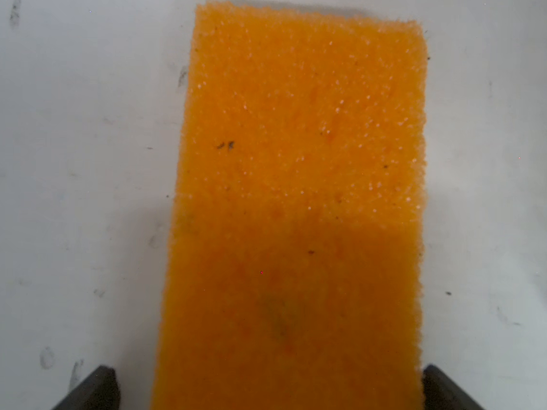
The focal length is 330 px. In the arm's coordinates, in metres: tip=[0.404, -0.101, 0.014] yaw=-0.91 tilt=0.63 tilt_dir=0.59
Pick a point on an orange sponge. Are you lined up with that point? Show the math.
Orange sponge: pixel (287, 376)
Spot straight below the gripper: (262, 383)
Error right in the picture ~ 0.006 m
Error up in the picture ~ 0.006 m
Picture right, in the arm's axes = (cos(yaw), sin(yaw)) = (cos(-0.91), sin(-0.91)) = (0.614, -0.790)
Picture up, in the arm's axes = (-sin(yaw), cos(yaw)) = (0.790, 0.614)
Move = error right * picture right + error up * picture up = 0.006 * (0.614, -0.790) + 0.006 * (0.790, 0.614) = (0.008, -0.001) m
Goal = tip + move = (0.404, -0.101) + (0.008, -0.001) = (0.412, -0.102) m
Distance to move = sqrt(0.008**2 + (-0.001)**2) = 0.008 m
Lined up (within 0.02 m)? 0.008 < 0.02, so yes
